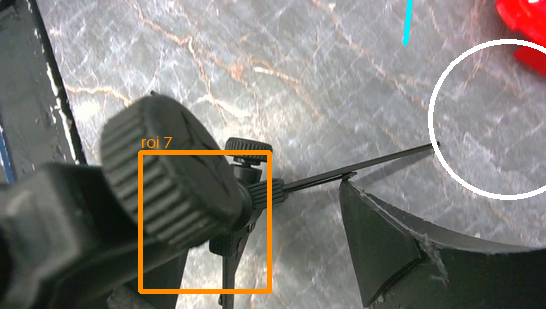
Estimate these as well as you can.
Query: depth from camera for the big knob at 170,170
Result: 4.9 centimeters
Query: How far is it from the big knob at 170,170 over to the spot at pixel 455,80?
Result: 18.2 centimeters
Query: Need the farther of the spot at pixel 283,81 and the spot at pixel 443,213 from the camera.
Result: the spot at pixel 283,81
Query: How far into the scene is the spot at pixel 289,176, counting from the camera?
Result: 18.1 centimeters
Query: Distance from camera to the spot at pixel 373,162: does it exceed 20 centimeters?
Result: no
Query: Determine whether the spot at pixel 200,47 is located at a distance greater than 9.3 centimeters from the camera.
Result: yes
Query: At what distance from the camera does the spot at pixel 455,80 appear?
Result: 16.7 centimeters
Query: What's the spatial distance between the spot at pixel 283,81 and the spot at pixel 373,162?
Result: 7.9 centimeters
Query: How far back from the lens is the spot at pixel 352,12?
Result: 18.3 centimeters
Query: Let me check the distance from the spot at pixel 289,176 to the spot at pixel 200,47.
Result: 11.4 centimeters
